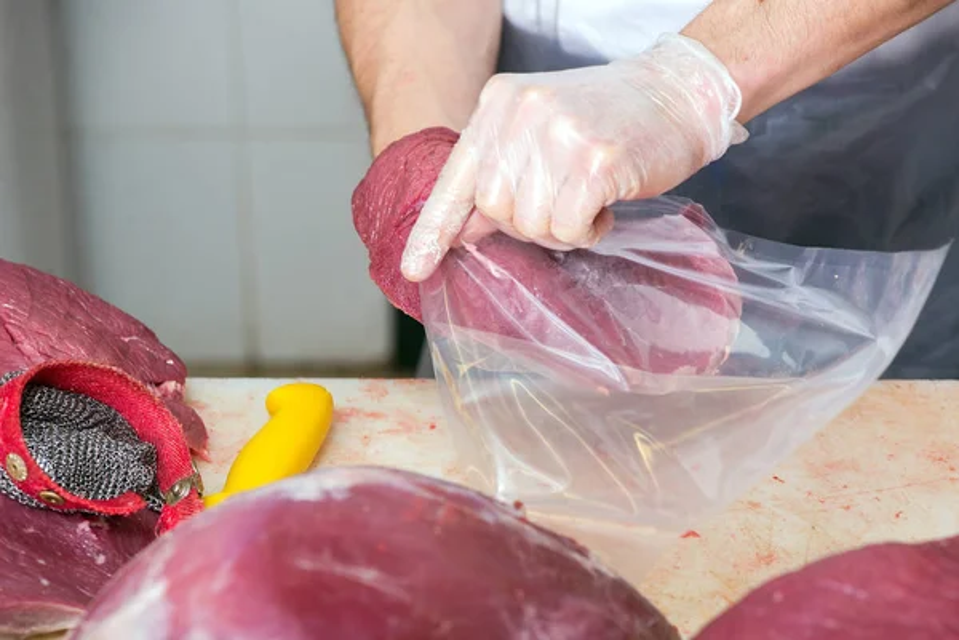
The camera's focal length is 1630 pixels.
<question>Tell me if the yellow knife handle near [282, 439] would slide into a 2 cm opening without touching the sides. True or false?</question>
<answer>false</answer>
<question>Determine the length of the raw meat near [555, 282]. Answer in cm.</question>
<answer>22.0 cm</answer>
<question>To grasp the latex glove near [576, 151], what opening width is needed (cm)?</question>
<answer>9.0 cm</answer>
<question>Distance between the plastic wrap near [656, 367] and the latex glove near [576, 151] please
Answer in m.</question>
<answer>0.126 m</answer>
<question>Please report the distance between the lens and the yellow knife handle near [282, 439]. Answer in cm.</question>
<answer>96.5 cm</answer>
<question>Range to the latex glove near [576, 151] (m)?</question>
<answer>0.866 m</answer>
